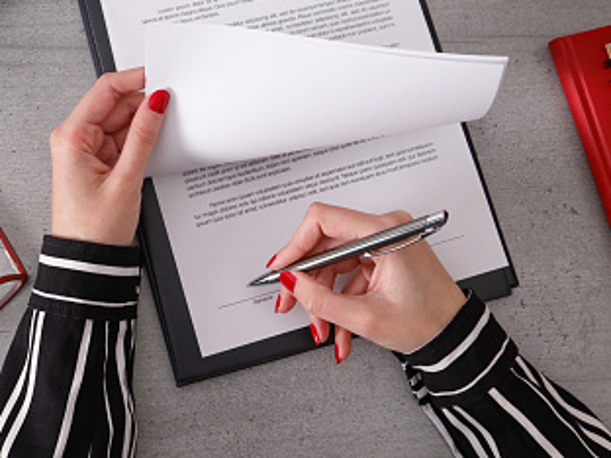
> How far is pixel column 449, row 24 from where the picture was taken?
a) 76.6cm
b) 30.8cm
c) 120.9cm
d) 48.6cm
a
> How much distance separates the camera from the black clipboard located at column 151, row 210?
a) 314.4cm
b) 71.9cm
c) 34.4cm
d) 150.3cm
b
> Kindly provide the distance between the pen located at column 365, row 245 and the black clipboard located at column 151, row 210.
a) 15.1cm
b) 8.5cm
a
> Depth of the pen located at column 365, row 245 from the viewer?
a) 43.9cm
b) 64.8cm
b
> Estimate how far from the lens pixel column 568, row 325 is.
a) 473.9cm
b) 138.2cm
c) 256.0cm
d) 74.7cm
d
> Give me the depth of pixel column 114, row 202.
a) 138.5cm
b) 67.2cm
b
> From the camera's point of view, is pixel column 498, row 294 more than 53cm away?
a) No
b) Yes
b
